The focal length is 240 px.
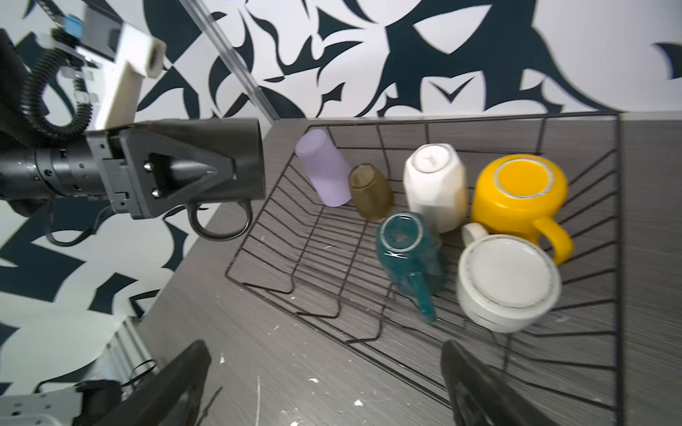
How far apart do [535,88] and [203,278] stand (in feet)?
2.595

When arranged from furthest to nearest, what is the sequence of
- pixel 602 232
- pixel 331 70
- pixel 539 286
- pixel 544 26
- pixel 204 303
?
pixel 331 70, pixel 204 303, pixel 544 26, pixel 602 232, pixel 539 286

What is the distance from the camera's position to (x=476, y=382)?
0.078 metres

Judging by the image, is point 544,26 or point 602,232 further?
point 544,26

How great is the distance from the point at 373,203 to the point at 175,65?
2.107 ft

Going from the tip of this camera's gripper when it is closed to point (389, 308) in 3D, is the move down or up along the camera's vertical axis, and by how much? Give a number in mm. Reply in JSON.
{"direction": "down", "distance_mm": 86}

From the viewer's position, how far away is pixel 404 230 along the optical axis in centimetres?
27.4

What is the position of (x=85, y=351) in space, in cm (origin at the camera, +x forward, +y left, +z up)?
(61.3, 61.8, -33.1)

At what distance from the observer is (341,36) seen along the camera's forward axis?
20.53 inches

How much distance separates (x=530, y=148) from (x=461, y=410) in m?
0.466

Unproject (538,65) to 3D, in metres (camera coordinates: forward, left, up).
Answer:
(0.393, -0.352, 0.231)

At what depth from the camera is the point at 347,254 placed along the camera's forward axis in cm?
45.4

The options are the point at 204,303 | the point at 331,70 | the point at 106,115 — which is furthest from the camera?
the point at 331,70

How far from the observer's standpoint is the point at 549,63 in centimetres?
38.3

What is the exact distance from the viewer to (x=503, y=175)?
0.269 meters

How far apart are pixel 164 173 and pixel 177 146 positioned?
1.17 inches

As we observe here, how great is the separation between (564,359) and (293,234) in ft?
1.486

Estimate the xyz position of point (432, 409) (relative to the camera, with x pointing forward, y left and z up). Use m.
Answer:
(0.294, -0.133, -0.226)

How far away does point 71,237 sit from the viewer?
55.0cm

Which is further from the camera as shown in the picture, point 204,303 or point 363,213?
point 204,303

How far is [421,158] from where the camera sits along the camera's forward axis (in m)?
0.316

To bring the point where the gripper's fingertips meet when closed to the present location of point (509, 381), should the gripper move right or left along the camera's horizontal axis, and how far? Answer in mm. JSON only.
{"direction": "right", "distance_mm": 54}

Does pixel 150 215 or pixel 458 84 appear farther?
pixel 458 84

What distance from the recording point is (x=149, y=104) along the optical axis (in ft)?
2.005

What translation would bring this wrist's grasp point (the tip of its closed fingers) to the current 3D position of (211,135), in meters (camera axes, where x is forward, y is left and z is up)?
(0.125, 0.103, 0.119)

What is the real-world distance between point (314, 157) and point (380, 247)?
19.9 cm

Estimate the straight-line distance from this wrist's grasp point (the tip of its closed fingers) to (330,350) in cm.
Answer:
32.7
